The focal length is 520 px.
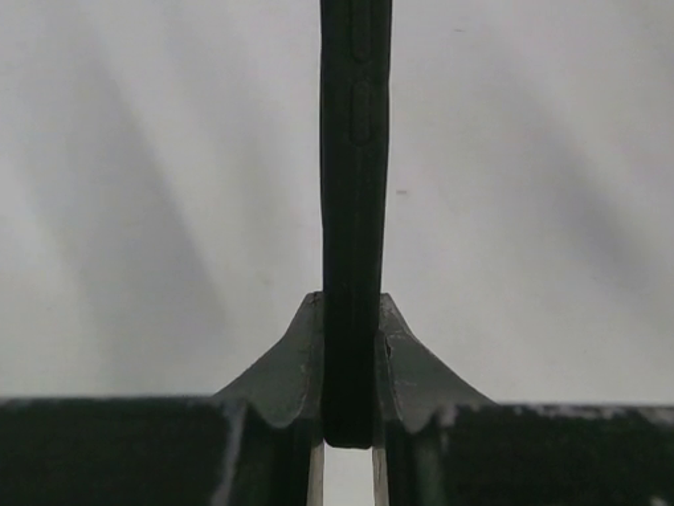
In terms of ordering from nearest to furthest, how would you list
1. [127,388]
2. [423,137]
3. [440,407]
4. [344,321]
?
[440,407] → [344,321] → [127,388] → [423,137]

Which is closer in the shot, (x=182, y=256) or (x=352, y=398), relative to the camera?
(x=352, y=398)

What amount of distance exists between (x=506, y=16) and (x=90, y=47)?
0.301 m

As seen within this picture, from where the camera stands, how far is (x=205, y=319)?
304 millimetres

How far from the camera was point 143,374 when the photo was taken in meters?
0.292

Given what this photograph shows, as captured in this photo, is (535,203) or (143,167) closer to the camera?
(143,167)

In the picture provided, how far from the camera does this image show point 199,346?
300 millimetres

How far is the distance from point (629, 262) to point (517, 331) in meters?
0.102

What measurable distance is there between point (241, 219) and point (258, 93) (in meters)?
0.089

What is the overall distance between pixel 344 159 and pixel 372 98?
0.012m

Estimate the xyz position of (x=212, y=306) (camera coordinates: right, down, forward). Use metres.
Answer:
(-0.072, 0.031, 0.306)

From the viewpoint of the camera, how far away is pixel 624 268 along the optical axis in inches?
13.83

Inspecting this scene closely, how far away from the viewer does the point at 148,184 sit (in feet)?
1.042

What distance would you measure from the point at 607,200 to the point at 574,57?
0.118 metres

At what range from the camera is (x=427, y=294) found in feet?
1.071

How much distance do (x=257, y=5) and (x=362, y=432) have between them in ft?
1.091

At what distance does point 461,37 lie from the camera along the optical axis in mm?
378

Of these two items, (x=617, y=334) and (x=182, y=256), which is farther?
(x=617, y=334)

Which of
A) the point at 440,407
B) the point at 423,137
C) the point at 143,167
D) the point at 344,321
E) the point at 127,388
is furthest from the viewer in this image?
the point at 423,137

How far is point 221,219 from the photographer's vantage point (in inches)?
12.56

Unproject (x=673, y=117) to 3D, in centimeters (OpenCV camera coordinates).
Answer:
(26.5, -10.7, 39.0)

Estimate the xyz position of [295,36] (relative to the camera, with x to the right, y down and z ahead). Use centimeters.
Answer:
(-2.9, -15.2, 35.7)

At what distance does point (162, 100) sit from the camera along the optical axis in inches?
13.06
